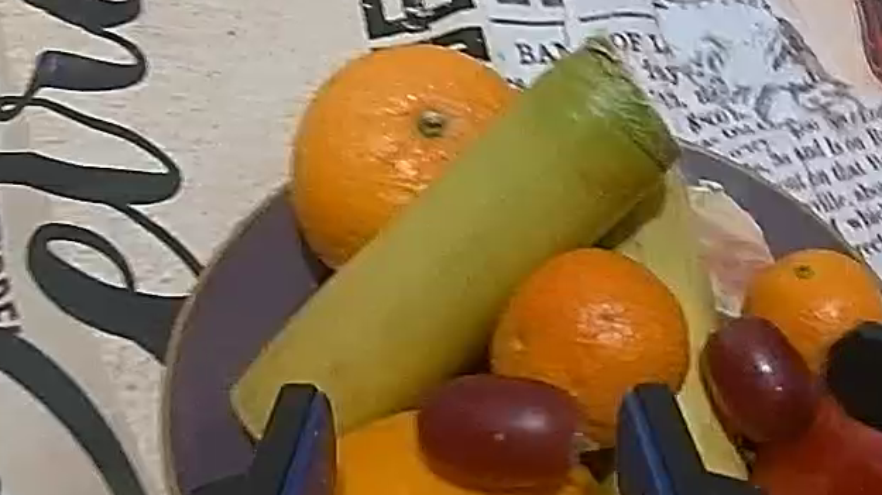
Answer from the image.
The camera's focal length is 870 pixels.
Prompt: Tell me the coordinates of the dark red grape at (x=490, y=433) in the camera's frame of reference, where the axes are x right, y down, z forward, in mm.
Response: 2, 40, 138

